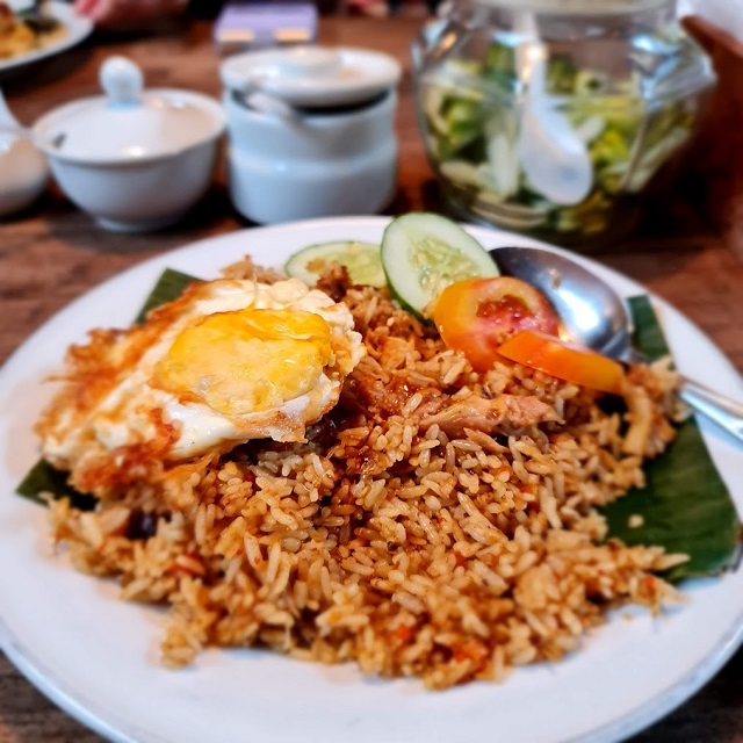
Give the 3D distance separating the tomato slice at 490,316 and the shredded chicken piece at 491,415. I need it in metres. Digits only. 0.049
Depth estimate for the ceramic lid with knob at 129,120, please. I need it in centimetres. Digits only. 59.7
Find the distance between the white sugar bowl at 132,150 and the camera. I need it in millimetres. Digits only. 586
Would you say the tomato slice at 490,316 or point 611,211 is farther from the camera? point 611,211
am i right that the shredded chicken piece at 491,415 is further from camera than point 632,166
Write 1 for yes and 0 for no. 0
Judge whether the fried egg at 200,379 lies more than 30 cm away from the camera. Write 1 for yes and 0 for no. 1
